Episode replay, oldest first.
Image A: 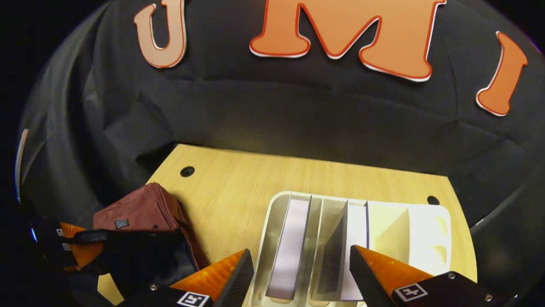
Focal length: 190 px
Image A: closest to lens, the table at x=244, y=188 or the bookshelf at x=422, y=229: The bookshelf
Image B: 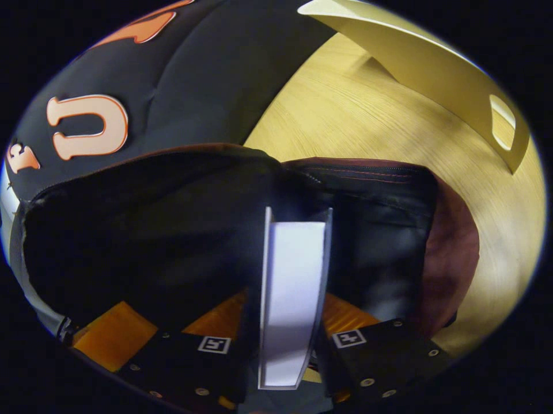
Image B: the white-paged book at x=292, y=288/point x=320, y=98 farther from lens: Point x=320, y=98
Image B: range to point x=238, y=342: 0.064 m
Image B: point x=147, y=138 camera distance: 0.392 m
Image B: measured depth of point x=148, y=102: 0.289 m
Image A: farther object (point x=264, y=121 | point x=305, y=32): Point x=264, y=121
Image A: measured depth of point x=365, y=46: 0.262 m
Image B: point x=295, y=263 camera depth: 0.097 m
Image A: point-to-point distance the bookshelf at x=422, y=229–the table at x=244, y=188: 0.467 m
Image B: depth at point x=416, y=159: 0.173 m
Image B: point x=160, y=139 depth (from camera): 0.418 m
